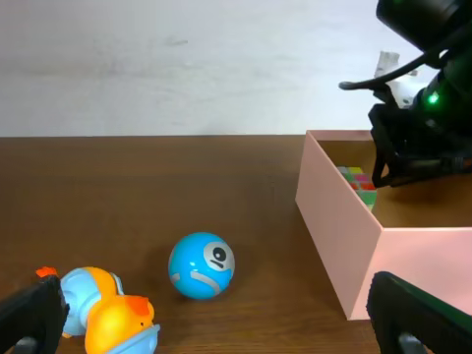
the multicoloured cube less than 30in from the end effector fingertips
(Y/N)
=> Y
Would the gripper still be short of the blue ball after advancing 10in in the direction it points? (Y/N)
=> N
In this wrist-cam shot, is the blue ball on the left or the right side of the fingers?
=> left
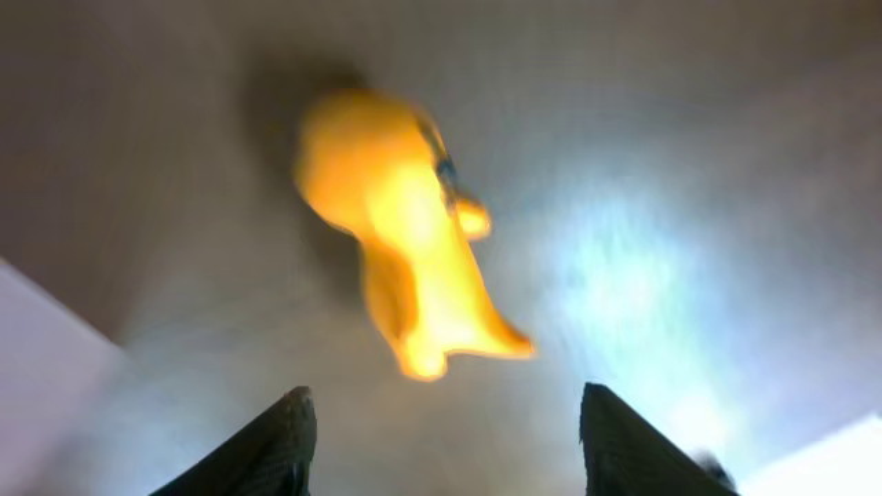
the orange toy less than 2in from the end effector fingertips
(Y/N)
=> N
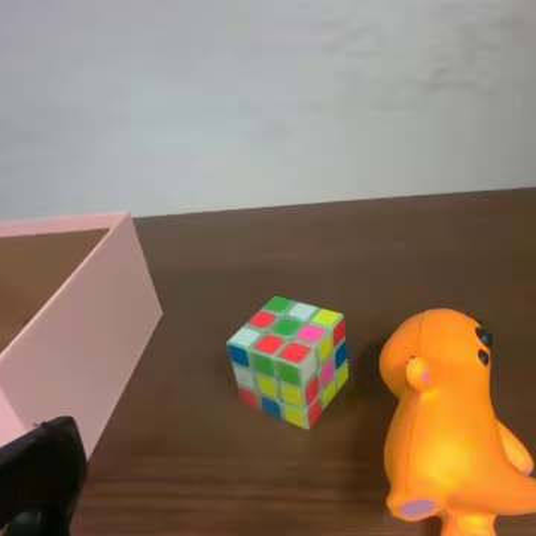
the orange toy less than 12in from the end effector fingertips
(Y/N)
=> Y
